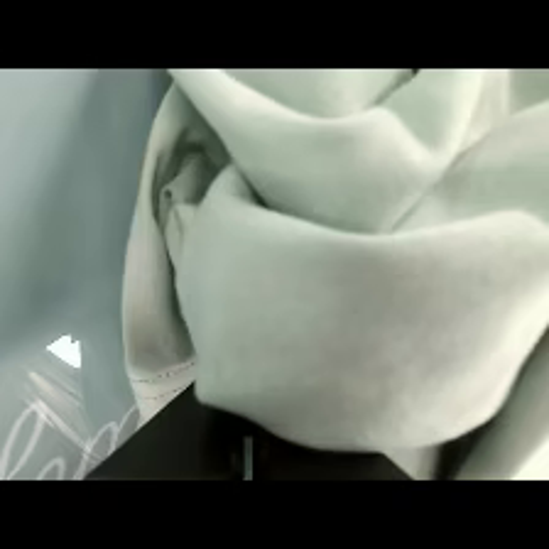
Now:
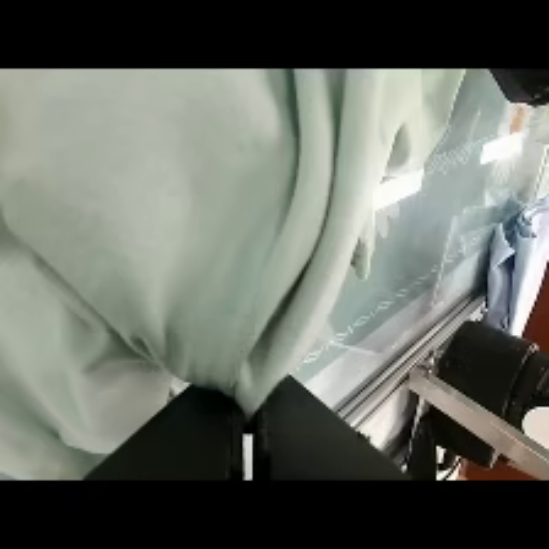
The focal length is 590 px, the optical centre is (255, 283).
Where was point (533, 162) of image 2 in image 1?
out of view
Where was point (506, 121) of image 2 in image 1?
out of view
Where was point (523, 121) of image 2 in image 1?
out of view
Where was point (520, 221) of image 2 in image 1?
out of view
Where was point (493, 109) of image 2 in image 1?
out of view
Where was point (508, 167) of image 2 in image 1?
out of view
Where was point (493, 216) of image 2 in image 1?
out of view
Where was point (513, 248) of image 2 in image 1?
out of view
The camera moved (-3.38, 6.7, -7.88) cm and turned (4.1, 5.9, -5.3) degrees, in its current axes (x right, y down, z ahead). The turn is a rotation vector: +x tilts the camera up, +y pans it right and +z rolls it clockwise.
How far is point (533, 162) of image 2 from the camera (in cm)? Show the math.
Match in image 1: out of view, so can't triangulate
Estimated depth ≈ 73.0 cm
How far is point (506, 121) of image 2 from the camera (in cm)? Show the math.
Match in image 1: out of view, so can't triangulate
Estimated depth ≈ 58.7 cm
